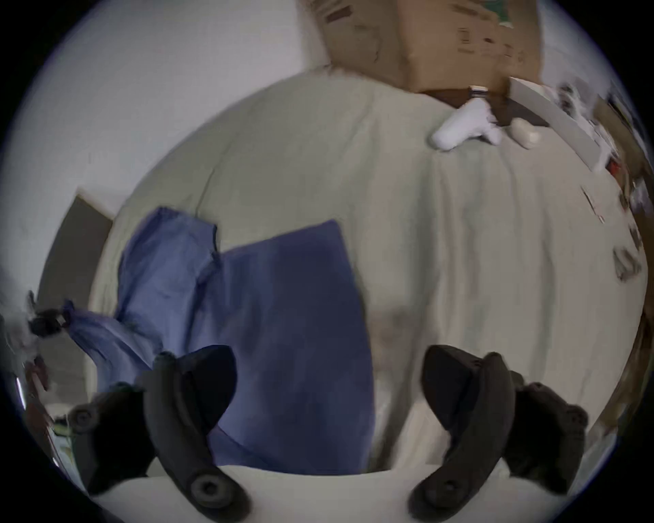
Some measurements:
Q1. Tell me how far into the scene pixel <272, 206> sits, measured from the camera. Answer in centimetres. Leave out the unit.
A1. 19.8

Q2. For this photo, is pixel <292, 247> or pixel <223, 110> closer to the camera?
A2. pixel <292, 247>

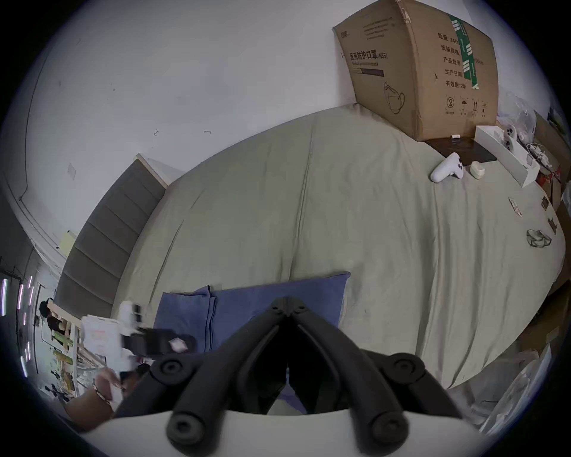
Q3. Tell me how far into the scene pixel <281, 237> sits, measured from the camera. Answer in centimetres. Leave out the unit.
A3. 36.6

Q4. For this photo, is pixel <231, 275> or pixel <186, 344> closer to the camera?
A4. pixel <186, 344>

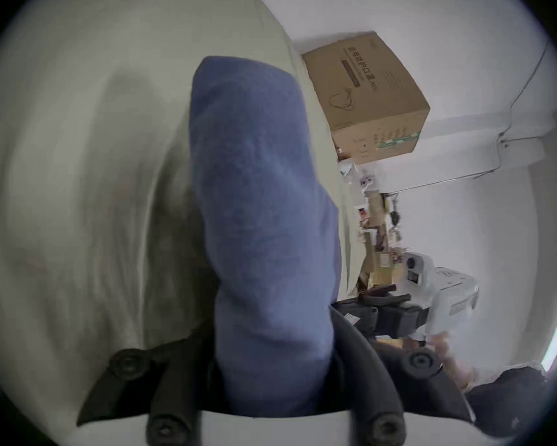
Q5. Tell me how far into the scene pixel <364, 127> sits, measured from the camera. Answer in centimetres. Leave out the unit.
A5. 69.7

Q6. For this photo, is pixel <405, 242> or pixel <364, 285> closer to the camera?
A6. pixel <364, 285>

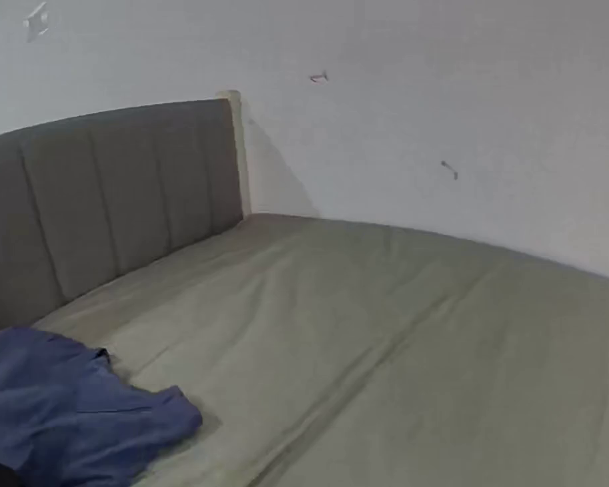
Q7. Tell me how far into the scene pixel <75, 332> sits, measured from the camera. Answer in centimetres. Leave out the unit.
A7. 53.5

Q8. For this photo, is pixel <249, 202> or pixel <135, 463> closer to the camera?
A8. pixel <135, 463>

